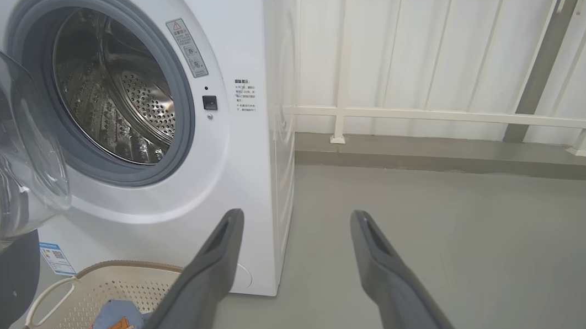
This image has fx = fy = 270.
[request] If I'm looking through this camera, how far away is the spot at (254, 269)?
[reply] 56.3 cm
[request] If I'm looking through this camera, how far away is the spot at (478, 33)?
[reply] 119.7 cm
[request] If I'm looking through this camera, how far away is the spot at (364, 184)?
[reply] 113.1 cm
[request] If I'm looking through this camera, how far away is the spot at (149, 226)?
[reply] 53.9 cm
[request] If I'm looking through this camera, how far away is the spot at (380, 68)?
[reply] 131.4 cm
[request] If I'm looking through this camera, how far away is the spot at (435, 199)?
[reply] 102.4 cm
